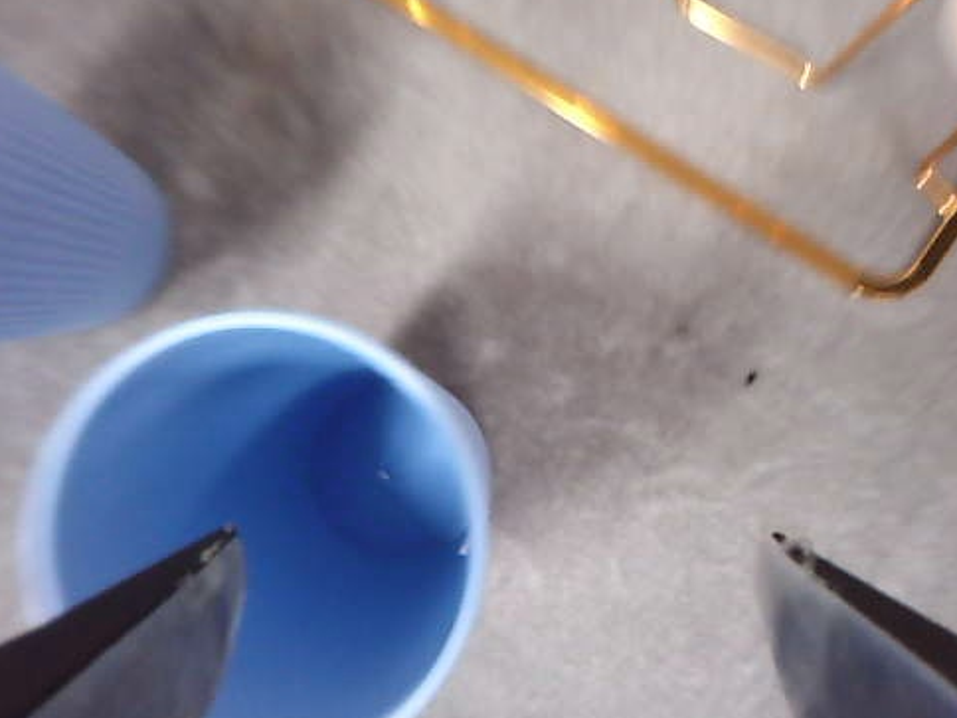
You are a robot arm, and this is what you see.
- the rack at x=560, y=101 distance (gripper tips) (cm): 17.0
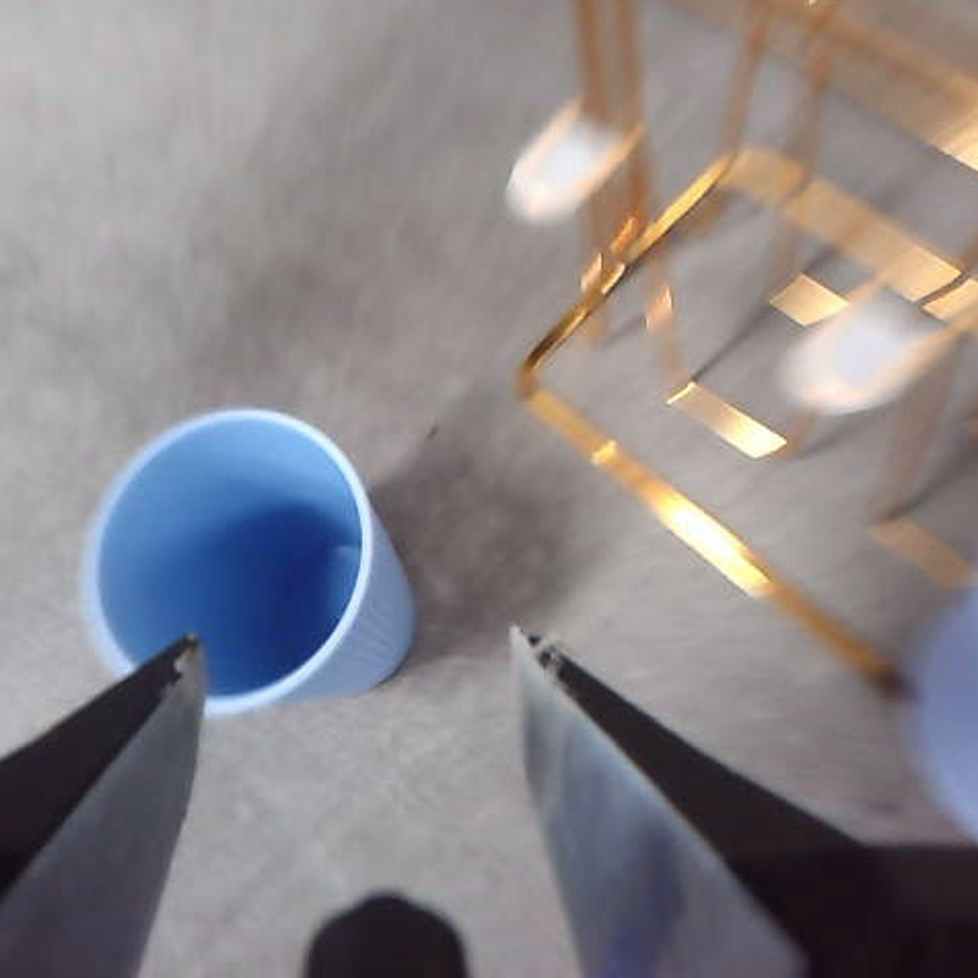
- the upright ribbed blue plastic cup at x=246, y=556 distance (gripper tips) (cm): 19.1
